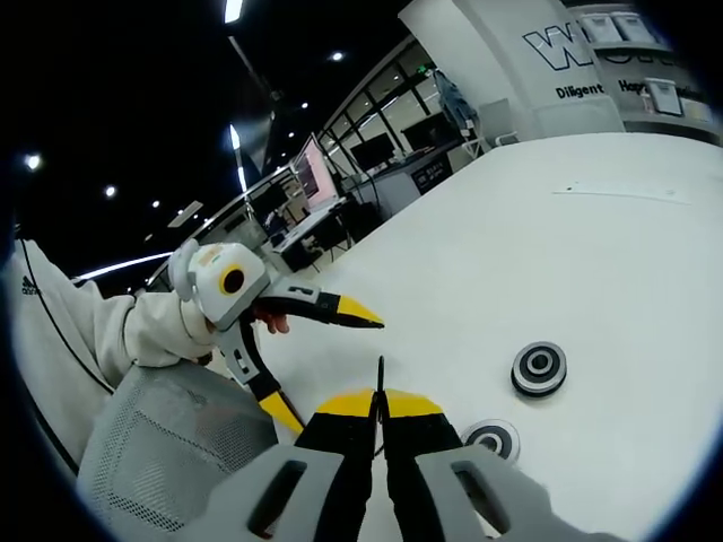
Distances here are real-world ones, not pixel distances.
How far apart, point to point, are point (x=366, y=313) and point (x=450, y=142)? Answer: 244.1 centimetres
Of the two, point (x=366, y=313) and point (x=450, y=142), which one is farther back? Answer: point (x=450, y=142)
Am I right that point (x=462, y=133) is closer to the camera than point (x=437, y=318), or not? (yes/no) Answer: no
From the camera's point of view, is point (x=307, y=356) or point (x=281, y=337) farther away? Answer: point (x=281, y=337)
